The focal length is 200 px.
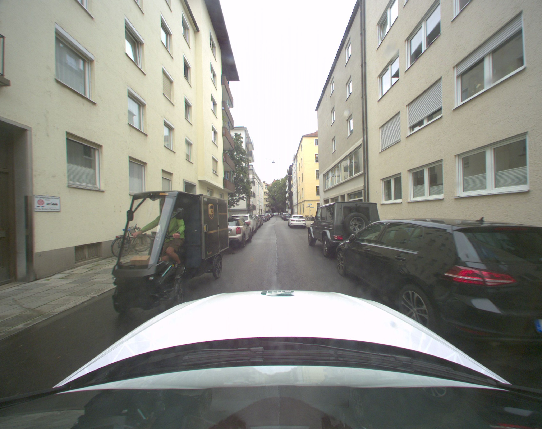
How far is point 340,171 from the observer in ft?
57.9

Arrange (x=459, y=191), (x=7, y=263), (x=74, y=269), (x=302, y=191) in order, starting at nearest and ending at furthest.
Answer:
(x=7, y=263)
(x=74, y=269)
(x=459, y=191)
(x=302, y=191)

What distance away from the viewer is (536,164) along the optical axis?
445cm

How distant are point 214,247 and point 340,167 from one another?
15.5 m

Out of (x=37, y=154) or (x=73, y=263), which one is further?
(x=73, y=263)

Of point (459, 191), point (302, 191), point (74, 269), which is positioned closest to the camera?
point (74, 269)

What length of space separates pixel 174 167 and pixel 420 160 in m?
12.3

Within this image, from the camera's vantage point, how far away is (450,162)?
6.62m

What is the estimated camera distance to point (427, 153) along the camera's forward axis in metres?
7.58

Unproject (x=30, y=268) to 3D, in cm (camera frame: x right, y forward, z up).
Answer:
(-591, 491, -132)

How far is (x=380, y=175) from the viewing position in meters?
11.0

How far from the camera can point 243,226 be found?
991cm

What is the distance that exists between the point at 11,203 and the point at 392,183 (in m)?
13.2

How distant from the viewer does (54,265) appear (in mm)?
5318

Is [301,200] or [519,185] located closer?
[519,185]

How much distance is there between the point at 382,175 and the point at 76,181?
12712 millimetres

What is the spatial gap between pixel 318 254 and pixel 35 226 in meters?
7.99

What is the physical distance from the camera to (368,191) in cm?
1221

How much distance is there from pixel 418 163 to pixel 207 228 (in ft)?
27.3

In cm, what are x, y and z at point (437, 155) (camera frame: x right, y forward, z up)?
(570, 709, 200)

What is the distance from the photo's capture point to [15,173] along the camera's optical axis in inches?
191

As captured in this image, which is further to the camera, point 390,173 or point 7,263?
point 390,173

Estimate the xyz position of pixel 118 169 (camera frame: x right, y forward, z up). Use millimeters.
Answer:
(-5893, 7669, 1639)
